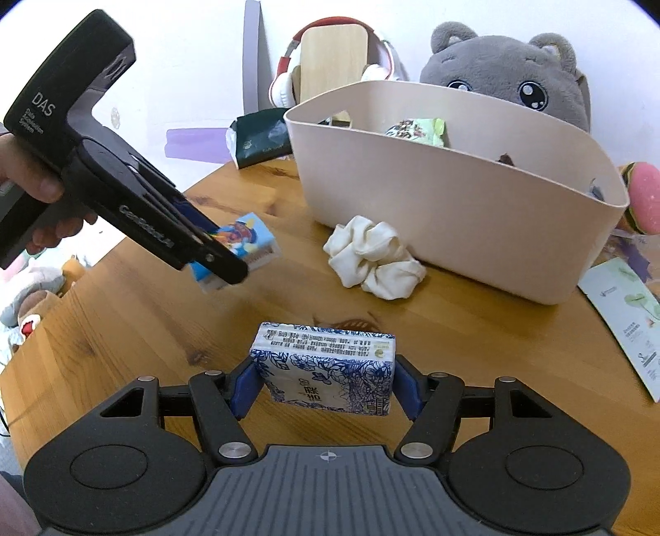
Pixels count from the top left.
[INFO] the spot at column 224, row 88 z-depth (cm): 52.2
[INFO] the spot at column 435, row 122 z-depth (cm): 31.8
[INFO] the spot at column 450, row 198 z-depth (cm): 19.1
